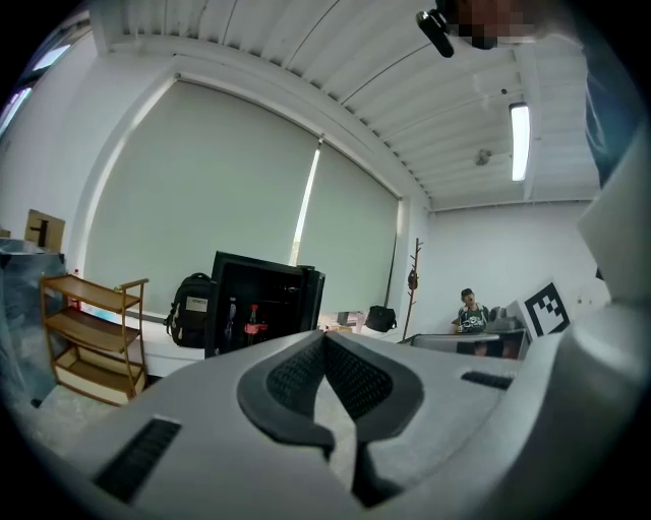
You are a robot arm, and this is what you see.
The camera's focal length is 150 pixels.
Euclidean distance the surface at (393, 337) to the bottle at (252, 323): 2.3 metres
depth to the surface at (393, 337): 2.1 metres
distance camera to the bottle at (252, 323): 0.6 metres
